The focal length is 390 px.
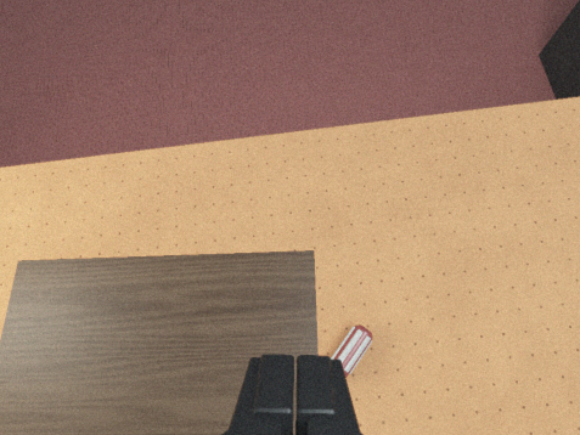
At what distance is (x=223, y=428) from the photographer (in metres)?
0.35

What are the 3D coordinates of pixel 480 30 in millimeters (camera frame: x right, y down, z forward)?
(699, -683, 1405)

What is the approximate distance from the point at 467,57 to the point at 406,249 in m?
1.26

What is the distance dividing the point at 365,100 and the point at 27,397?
4.069ft

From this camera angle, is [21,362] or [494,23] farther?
[494,23]

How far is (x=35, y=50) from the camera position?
4.987 ft

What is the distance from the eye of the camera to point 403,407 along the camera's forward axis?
0.35m

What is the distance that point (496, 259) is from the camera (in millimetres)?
381

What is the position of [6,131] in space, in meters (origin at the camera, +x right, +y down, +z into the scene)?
(-1.014, -0.307, 1.405)

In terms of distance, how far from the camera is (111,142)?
4.461ft

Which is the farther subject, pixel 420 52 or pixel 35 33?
pixel 35 33

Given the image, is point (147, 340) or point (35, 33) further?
point (35, 33)

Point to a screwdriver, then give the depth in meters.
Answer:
[353, 348], 0.345 meters

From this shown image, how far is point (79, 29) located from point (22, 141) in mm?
511

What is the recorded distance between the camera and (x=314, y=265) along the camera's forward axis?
1.284 ft

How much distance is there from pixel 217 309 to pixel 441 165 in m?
0.28

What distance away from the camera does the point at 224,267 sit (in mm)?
397

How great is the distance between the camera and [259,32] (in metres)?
1.47
